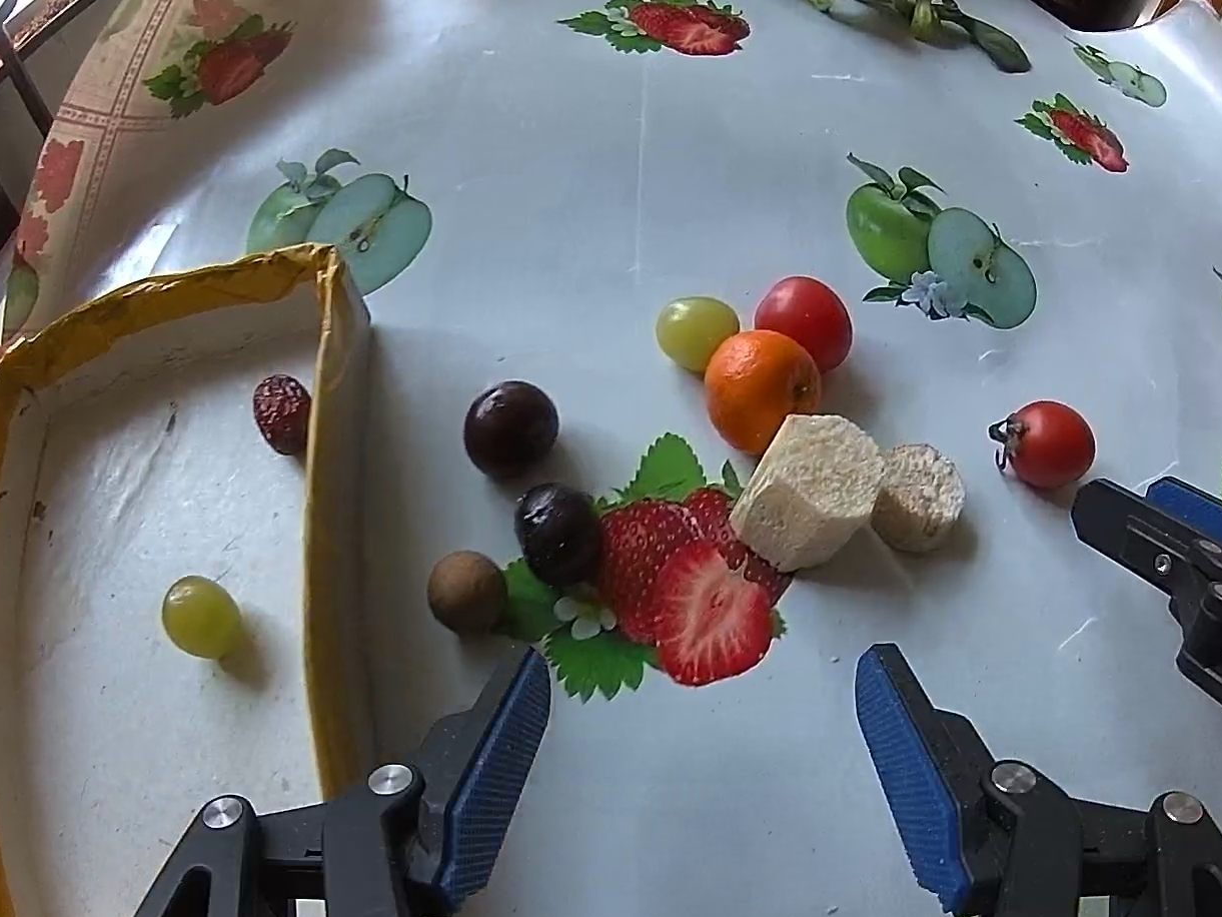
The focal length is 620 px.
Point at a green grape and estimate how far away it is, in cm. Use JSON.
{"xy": [690, 325], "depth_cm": 18.4}
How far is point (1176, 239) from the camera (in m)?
0.265
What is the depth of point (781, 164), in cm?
22.7
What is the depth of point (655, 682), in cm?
16.0
